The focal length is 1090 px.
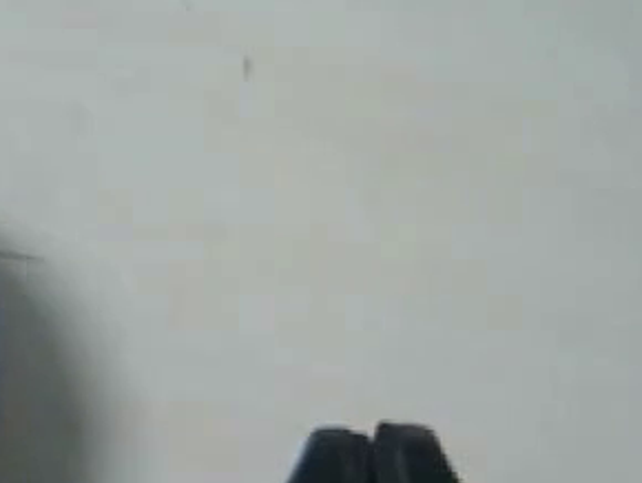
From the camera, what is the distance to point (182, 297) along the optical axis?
44.3 centimetres

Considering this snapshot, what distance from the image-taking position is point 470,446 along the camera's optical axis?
431mm

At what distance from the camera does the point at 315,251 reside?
1.532 feet

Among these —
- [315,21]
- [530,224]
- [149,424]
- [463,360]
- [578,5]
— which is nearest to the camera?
[149,424]

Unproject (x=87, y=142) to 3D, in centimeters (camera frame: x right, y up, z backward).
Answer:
(-10.0, 4.2, -47.4)

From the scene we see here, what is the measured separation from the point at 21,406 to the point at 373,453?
0.321 metres

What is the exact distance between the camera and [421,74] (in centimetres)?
53.6

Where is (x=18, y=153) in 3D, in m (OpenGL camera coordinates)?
(-0.126, 0.037, -0.464)

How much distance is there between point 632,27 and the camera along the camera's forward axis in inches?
23.10

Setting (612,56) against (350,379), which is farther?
(612,56)

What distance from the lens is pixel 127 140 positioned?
0.479 metres

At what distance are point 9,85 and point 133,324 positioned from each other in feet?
0.421

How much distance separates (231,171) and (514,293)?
13.5 centimetres

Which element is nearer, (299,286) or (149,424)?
(149,424)

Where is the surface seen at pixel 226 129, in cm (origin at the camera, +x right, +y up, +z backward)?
(-4.2, 5.1, -49.3)

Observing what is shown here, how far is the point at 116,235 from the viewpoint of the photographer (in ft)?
1.482

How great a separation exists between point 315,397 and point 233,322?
0.148 feet

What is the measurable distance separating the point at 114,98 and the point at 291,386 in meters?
0.157

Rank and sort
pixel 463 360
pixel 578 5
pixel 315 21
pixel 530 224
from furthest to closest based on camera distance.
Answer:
pixel 578 5
pixel 315 21
pixel 530 224
pixel 463 360

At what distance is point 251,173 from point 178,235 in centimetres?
4.7

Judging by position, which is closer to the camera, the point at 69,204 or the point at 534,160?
the point at 69,204

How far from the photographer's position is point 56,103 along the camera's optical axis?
482 mm

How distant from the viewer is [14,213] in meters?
0.448
